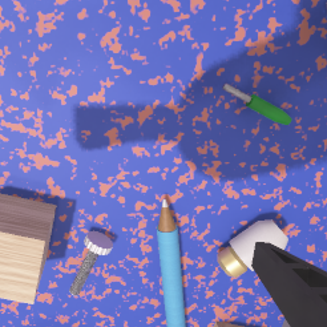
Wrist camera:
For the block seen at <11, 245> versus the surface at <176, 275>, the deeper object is the surface at <176, 275>.
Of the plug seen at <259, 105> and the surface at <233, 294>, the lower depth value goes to the plug seen at <259, 105>.
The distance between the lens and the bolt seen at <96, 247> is 0.223 m.
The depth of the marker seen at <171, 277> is 0.244 m.
